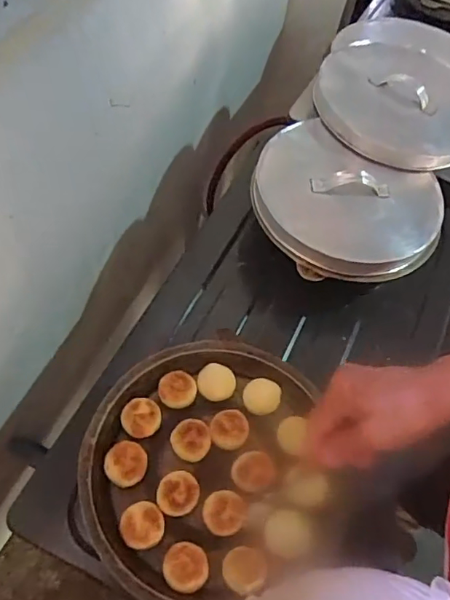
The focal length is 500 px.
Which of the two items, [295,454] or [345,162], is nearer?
[295,454]

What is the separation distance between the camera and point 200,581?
1.467 ft

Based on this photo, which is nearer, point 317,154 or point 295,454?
point 295,454

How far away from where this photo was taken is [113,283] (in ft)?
3.358

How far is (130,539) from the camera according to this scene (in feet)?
1.514

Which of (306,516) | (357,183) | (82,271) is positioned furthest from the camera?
(82,271)

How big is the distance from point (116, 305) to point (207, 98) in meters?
0.446

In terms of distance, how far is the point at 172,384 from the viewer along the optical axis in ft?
1.780

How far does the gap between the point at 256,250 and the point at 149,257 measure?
1.468ft

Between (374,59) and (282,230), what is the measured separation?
0.352m

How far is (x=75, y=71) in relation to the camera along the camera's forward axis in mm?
536

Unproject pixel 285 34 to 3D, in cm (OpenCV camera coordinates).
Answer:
(14.7, -64.0, 122.1)

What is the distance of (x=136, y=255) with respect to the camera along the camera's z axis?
3.542 ft

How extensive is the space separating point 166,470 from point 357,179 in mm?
436

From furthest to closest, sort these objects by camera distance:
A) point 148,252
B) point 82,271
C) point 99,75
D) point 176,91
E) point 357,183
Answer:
point 148,252, point 176,91, point 82,271, point 357,183, point 99,75

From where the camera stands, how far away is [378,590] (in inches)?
13.76

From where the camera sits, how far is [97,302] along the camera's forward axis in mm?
991

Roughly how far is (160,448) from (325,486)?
6.87 inches

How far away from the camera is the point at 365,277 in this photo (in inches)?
25.03

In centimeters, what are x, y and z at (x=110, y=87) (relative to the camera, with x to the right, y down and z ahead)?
(-13.6, -25.3, 60.2)

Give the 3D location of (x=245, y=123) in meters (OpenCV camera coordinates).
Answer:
(0.053, -0.469, 1.340)

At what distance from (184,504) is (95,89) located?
1.504 feet

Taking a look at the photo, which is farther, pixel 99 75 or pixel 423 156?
pixel 423 156
